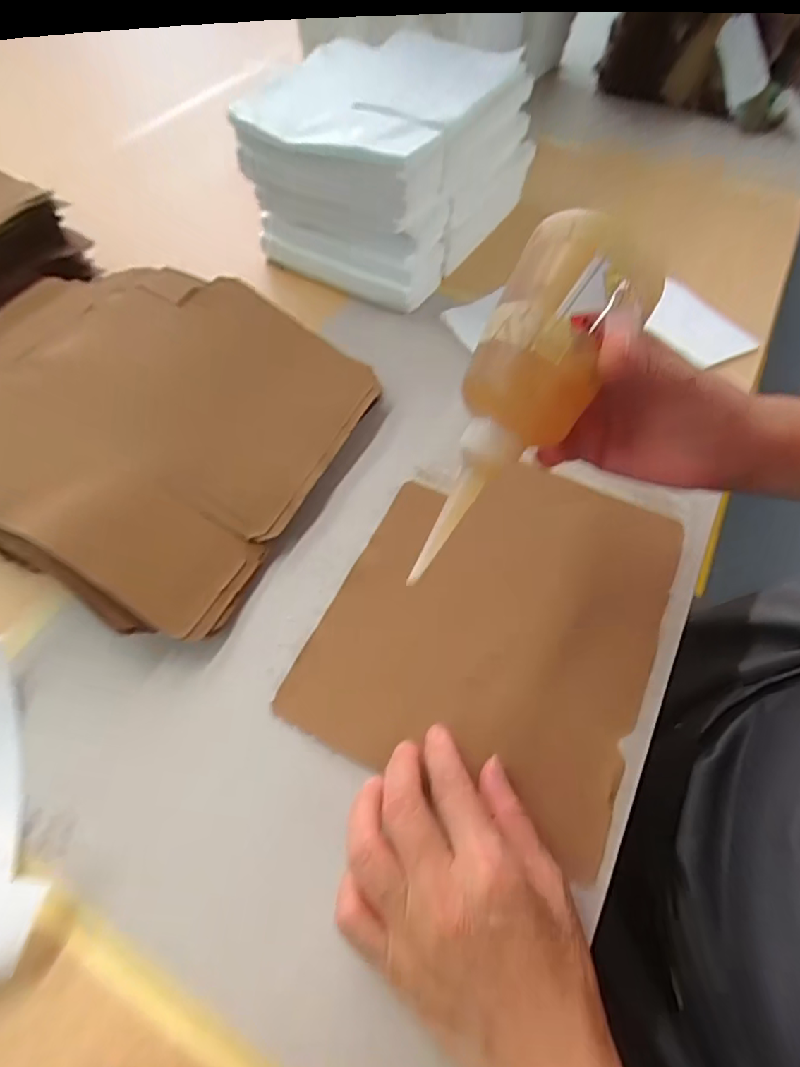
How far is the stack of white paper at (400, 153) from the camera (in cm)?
56.6
